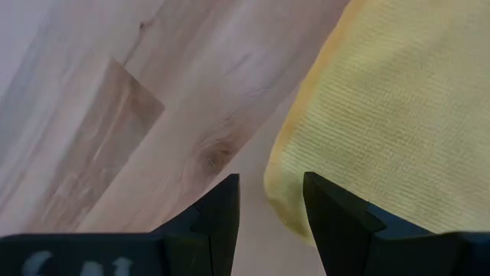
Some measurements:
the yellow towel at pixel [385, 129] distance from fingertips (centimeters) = 5.6
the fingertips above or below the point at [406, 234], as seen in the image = above
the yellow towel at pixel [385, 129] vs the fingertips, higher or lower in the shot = higher
